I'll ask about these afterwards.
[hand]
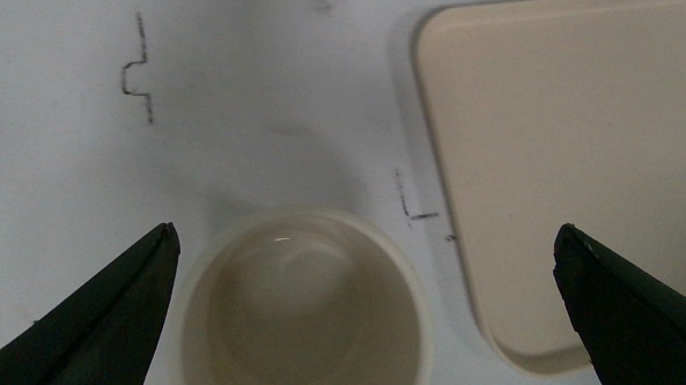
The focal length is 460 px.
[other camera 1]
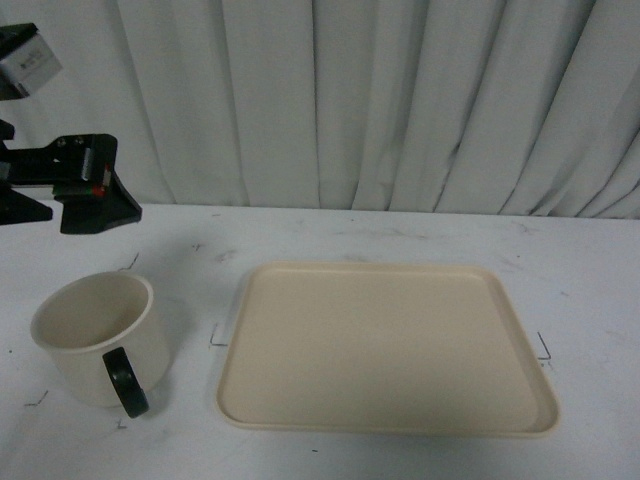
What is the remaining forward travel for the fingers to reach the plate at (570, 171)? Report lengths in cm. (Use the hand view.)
15.2
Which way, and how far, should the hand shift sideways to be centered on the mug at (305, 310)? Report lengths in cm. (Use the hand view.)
left 1.4
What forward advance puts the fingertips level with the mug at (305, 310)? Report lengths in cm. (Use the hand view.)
8.4
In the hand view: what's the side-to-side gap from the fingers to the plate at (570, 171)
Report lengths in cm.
right 14.6
